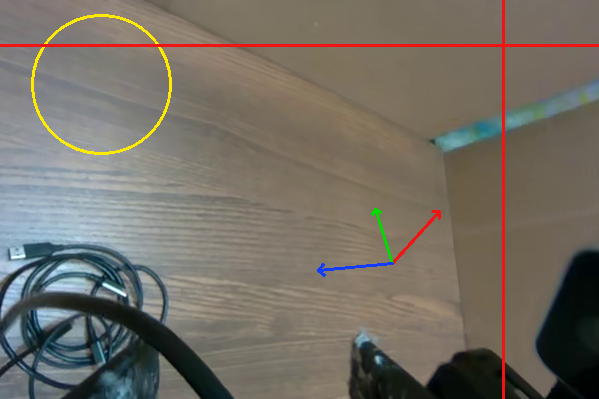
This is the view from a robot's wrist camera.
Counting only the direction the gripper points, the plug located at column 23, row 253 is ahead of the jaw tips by 268 millimetres.
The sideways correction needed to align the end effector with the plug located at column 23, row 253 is 239 millimetres left.
